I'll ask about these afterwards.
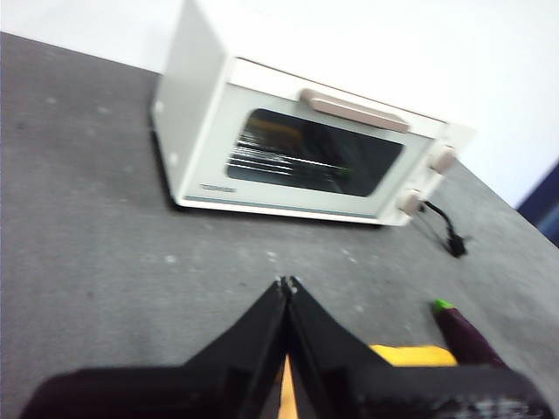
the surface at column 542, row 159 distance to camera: 147.6 cm.
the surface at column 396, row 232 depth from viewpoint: 65.6 cm.
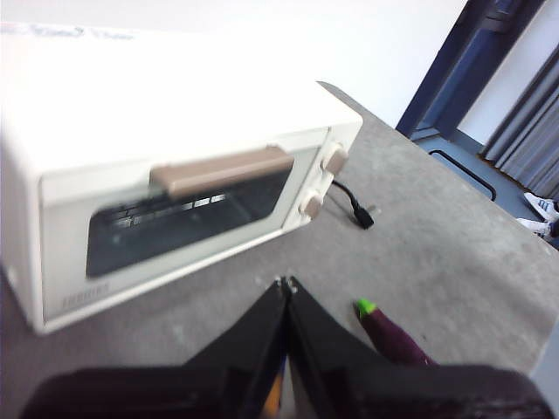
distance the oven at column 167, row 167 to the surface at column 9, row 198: 11.8 cm.
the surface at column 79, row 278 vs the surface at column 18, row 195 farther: The surface at column 79, row 278.
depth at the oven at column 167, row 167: 31.4 cm.
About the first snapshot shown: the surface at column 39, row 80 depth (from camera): 56.3 cm.
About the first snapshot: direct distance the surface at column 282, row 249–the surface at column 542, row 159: 138.9 cm.
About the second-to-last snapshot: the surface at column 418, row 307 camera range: 52.1 cm.
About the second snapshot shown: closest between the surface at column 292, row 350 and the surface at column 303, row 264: The surface at column 292, row 350.
